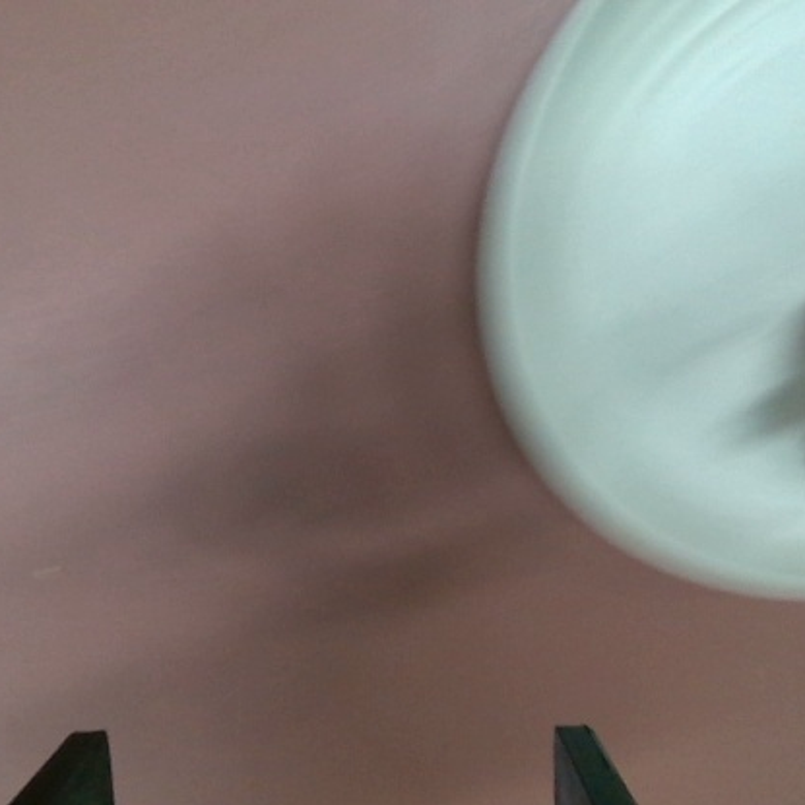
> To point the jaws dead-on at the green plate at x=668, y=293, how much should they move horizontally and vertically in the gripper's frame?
Approximately 10.5 cm right and 10.7 cm up.
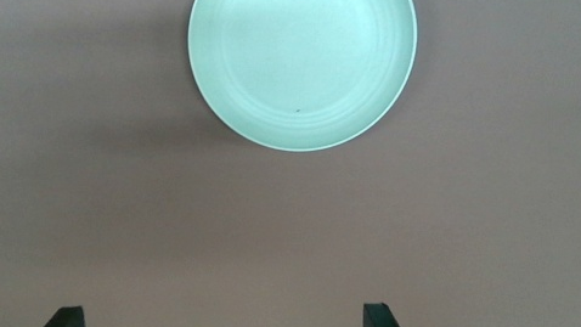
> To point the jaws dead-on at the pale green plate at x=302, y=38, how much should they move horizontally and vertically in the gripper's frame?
Approximately 6.1 cm right and 12.8 cm up.
